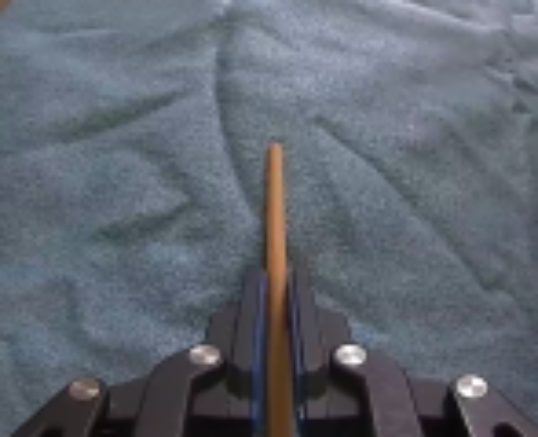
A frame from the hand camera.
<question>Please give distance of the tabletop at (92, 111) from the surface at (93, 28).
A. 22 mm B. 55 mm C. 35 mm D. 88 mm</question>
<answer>B.</answer>
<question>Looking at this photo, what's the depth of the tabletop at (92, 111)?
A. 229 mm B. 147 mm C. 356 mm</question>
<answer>B.</answer>
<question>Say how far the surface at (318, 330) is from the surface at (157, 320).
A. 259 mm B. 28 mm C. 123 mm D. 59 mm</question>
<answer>D.</answer>
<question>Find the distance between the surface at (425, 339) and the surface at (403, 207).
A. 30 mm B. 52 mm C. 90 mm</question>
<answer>B.</answer>
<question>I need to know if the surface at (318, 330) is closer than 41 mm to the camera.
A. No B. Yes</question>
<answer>A.</answer>
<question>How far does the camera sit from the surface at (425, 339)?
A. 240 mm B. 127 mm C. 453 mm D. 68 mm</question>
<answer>B.</answer>
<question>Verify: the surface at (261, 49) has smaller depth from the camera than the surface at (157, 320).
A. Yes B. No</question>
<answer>B.</answer>
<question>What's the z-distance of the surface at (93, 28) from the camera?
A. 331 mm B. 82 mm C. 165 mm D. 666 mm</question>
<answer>C.</answer>
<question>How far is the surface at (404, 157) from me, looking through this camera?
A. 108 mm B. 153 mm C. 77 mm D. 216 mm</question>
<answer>B.</answer>
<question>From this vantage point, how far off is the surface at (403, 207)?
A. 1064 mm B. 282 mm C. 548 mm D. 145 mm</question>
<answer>D.</answer>
